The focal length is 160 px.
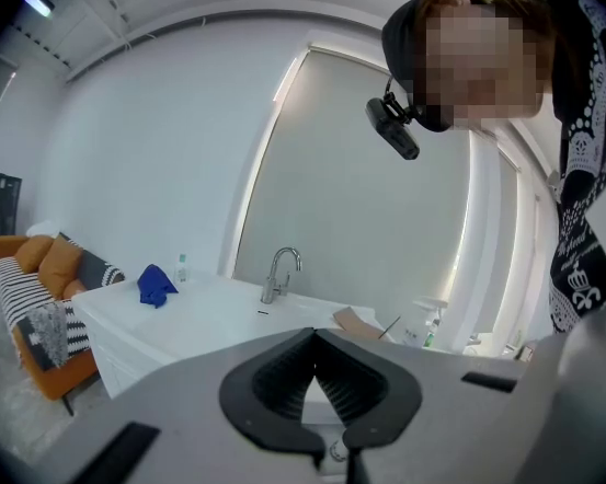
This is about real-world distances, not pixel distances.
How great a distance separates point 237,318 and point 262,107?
0.98 metres

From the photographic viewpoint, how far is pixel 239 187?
0.76 m

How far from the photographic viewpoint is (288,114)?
2.941 feet

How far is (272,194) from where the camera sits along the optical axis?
0.90m

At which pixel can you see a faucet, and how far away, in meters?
[269,291], 0.659 meters

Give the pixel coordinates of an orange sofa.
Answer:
(42,289)

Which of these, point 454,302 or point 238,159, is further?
point 454,302

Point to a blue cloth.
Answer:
(155, 285)

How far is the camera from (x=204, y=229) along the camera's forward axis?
2.348 feet

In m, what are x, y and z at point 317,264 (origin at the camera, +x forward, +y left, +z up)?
(0.918, -0.079, -0.126)

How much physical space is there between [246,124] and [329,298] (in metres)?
1.04

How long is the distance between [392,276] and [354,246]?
0.34 metres

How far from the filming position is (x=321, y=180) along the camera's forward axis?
2.981 feet

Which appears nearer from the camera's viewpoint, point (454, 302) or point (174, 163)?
point (174, 163)

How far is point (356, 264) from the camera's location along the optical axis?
3.059 ft

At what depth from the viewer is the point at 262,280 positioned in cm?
90.0

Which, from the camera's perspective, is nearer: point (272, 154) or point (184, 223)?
point (184, 223)

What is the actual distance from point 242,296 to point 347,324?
457 millimetres

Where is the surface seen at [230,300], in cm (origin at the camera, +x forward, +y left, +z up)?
(61.8, 29.4, -23.4)

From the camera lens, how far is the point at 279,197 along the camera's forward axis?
2.955 ft

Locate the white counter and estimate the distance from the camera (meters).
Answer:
[184, 317], 0.425 meters
